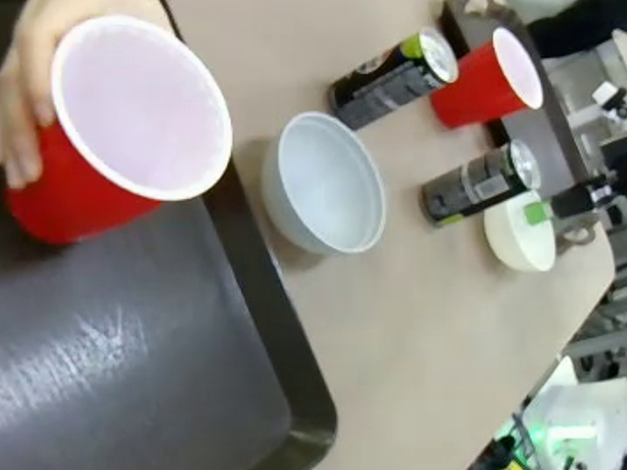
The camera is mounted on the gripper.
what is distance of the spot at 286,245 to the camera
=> 50.2 cm.
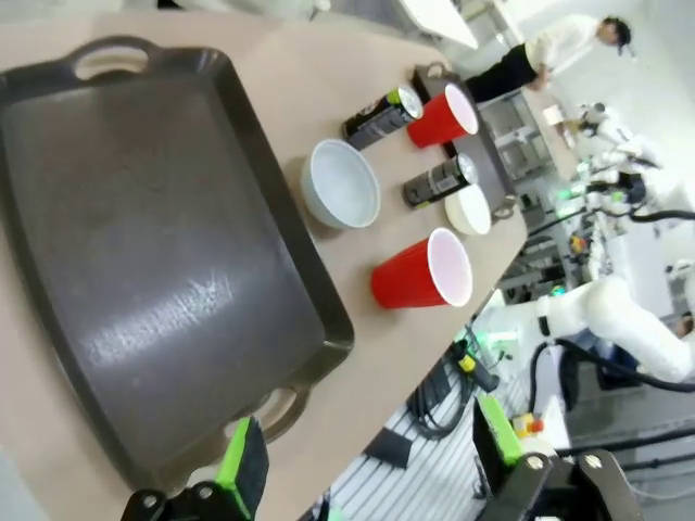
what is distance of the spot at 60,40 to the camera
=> 27.0 cm.
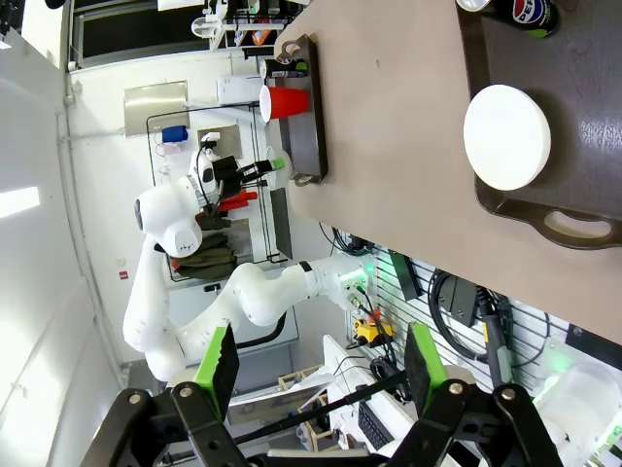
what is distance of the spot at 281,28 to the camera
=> 251.2 cm.
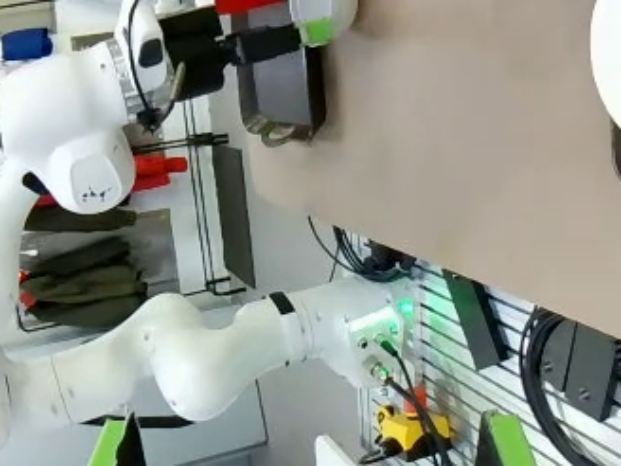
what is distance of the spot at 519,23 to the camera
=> 51.0 cm.
